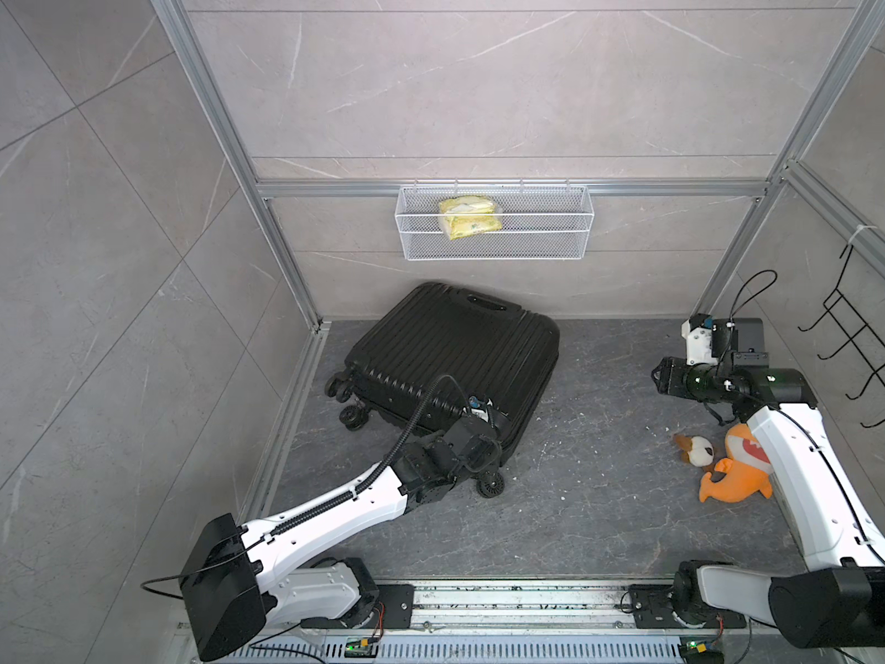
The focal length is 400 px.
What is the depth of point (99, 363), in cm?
58.6
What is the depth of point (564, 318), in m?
1.246
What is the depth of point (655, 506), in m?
0.877
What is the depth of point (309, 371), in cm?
113.7
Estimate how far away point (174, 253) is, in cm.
72.6
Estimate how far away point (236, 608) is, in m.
0.389
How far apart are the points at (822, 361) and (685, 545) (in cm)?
45.6
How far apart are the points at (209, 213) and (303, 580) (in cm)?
71.8
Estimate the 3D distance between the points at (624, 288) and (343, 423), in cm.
86.8
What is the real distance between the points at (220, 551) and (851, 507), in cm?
67.8
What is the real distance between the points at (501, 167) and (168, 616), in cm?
110.1
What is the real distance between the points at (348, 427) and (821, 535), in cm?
88.9
